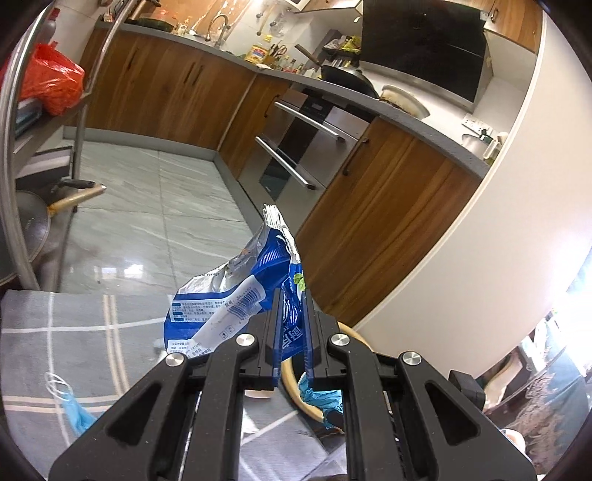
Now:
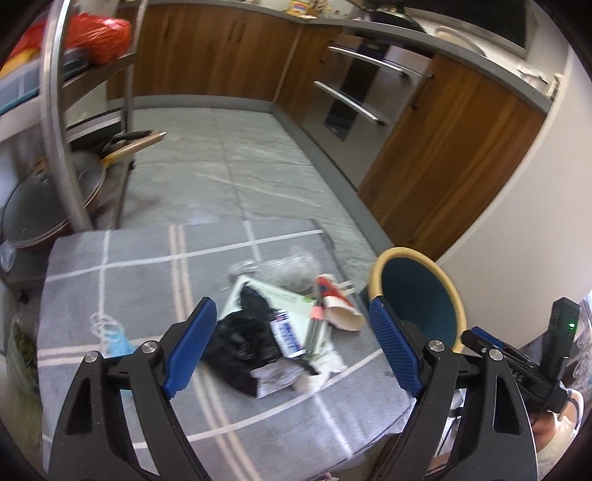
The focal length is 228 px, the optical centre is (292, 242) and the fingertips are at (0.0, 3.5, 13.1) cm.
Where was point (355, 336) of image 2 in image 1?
[267, 402]
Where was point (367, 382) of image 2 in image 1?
[281, 440]
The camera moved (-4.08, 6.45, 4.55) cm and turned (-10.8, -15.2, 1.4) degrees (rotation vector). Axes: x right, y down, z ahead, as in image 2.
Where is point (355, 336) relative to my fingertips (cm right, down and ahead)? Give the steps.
Match in image 1: (267, 402)
Lens distortion: too large to triangulate
Depth by eye ~ 31.3 cm
Right of the camera ~ 9.4 cm
Down from the camera ~ 14.0 cm
From the fingertips = (right, down, depth) - fingertips = (9.4, 14.0, 31.3) - (0.0, 3.5, 13.1) = (9.4, 10.5, 18.2) cm
Between the fingers? no
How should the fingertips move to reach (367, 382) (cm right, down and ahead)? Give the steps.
Match in image 1: (281, 440)
Lens distortion: too large to triangulate
Depth by eye ~ 26.6 cm
Right of the camera ~ 10.5 cm
Down from the camera ~ 19.8 cm
From the fingertips = (right, down, depth) - fingertips = (10.5, 19.8, 26.6) - (0.0, 3.5, 13.1) = (10.5, 16.3, 13.5) cm
Between the fingers? no
